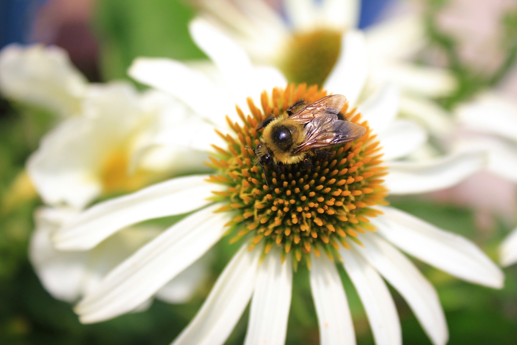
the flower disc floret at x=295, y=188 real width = 1.2 inches
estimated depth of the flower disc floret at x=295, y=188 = 4.6 inches
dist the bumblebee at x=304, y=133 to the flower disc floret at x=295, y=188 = 0.4 inches
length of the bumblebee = 0.6 inches
